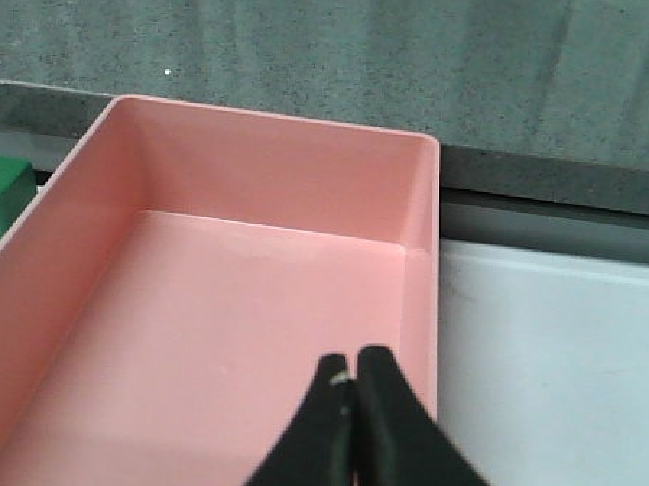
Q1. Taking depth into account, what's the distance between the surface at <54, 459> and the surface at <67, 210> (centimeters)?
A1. 15 centimeters

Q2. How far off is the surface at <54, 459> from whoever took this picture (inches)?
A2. 16 inches

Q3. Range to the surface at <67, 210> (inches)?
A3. 18 inches

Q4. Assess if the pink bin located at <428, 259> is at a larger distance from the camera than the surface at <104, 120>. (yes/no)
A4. no

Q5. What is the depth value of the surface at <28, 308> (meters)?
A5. 0.42 meters

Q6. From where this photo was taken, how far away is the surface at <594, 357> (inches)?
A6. 20 inches

